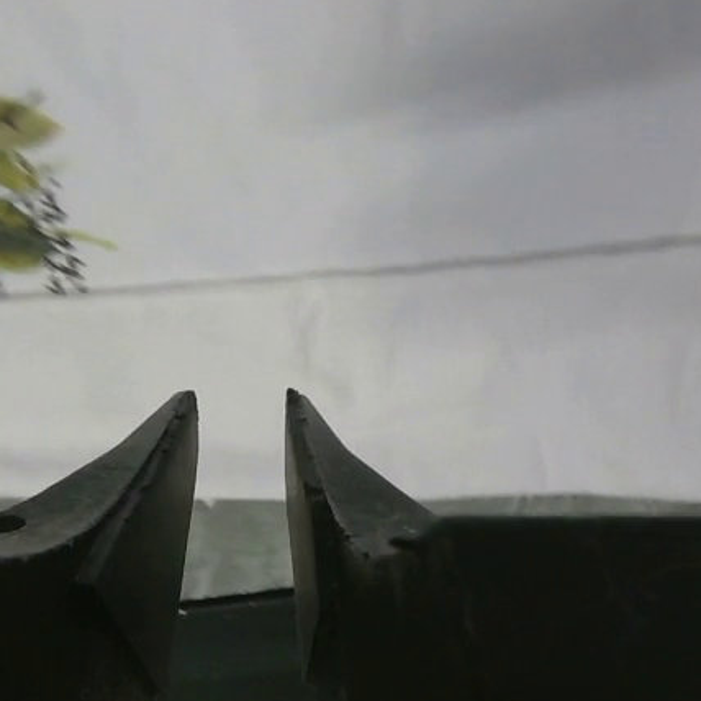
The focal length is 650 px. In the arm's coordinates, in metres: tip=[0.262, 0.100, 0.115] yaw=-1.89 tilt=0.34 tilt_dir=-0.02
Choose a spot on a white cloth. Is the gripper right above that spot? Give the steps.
White cloth: pixel (574, 374)
Going straight down, the gripper lands at: (280, 231)
Offset right in the image ≈ 0.120 m
Offset up in the image ≈ -0.058 m
Image right, in the arm's axes = (cos(yaw), sin(yaw)) = (cos(-1.89), sin(-1.89)) = (-0.314, -0.949)
Image up, in the arm's axes = (-sin(yaw), cos(yaw)) = (0.949, -0.314)
Move = offset right · image right + offset up · image up = 0.120 · (-0.314, -0.949) + (-0.058) · (0.949, -0.314) = (-0.093, -0.096) m
Goal = tip + move = (0.262, 0.100) + (-0.093, -0.096) = (0.169, 0.004) m
Length of the move = √((-0.093)² + (-0.096)²) = 0.134 m
Lined up (within 0.02 m)? 0.134 ≥ 0.02, so no
